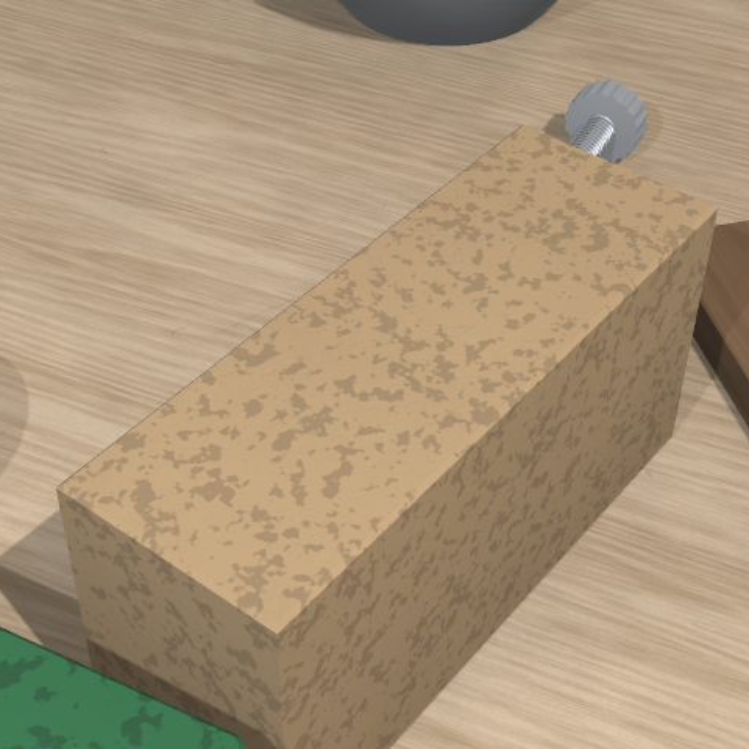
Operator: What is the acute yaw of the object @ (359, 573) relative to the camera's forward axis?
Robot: 38 deg.
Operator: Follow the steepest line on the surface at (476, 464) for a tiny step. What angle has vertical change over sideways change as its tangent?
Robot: 90 deg.
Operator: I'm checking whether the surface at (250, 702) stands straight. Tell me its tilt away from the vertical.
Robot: 0 deg.
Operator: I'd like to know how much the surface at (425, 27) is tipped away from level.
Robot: 54 deg.
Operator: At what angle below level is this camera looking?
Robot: 43 deg.
